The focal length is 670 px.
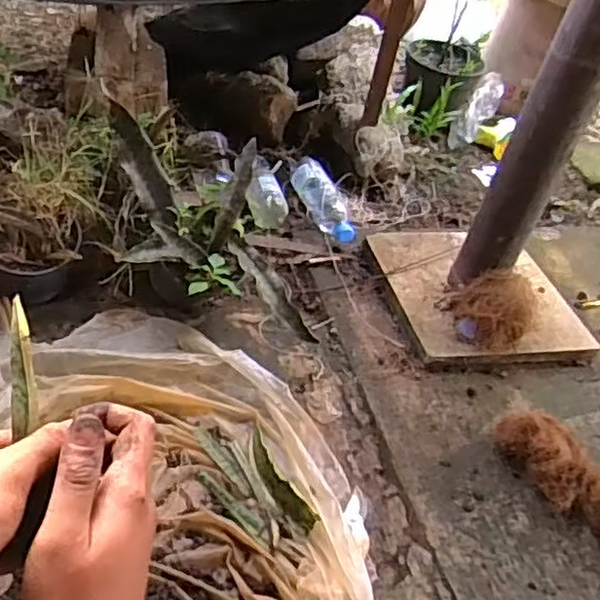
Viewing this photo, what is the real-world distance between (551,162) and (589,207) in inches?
26.01

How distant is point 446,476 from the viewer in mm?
937

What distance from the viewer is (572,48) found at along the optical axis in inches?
34.92

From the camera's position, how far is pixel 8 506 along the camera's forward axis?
0.32 m

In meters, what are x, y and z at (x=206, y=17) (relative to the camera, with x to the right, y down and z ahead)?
(-0.216, -0.639, 1.479)

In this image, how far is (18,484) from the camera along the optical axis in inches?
12.90

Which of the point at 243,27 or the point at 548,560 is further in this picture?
the point at 243,27

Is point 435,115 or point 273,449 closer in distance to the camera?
point 273,449

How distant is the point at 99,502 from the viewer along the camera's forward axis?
0.35m

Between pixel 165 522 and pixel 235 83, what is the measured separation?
3.601 feet

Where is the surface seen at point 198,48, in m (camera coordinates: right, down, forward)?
(-0.242, -0.585, 1.519)

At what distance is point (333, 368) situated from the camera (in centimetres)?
103.5

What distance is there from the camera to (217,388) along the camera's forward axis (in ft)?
3.20

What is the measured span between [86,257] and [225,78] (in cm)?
71.9

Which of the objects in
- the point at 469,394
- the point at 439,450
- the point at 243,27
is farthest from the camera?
the point at 243,27

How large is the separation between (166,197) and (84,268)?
0.625 ft

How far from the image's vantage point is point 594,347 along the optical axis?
3.855 ft

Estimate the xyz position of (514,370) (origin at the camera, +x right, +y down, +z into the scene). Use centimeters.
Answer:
(32.8, 10.9, 112.2)

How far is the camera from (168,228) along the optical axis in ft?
3.09

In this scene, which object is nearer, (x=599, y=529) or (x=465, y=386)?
(x=599, y=529)

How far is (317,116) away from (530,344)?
26.62 inches

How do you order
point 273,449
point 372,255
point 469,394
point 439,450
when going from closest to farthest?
1. point 273,449
2. point 439,450
3. point 469,394
4. point 372,255

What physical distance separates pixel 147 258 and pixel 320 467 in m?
0.37
